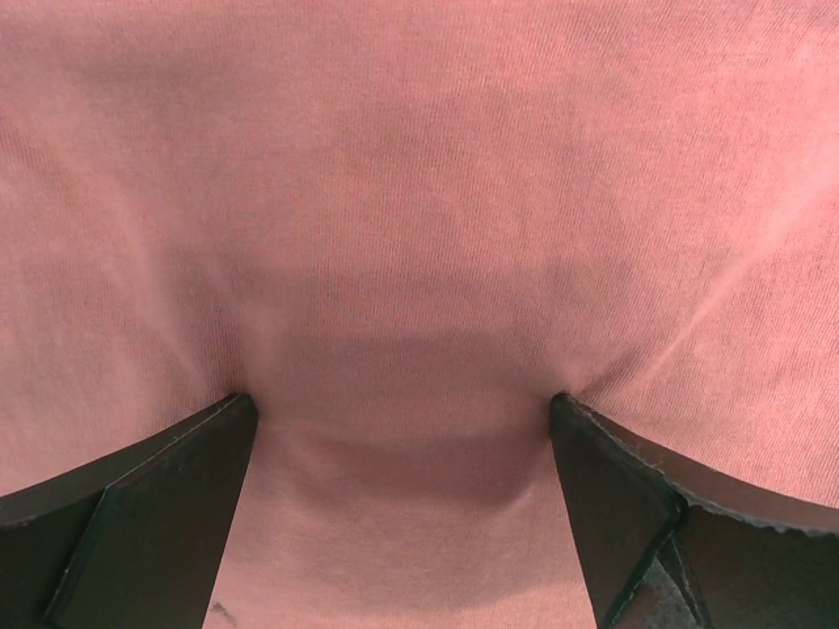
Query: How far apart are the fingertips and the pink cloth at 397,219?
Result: Looks like 0.053 m.
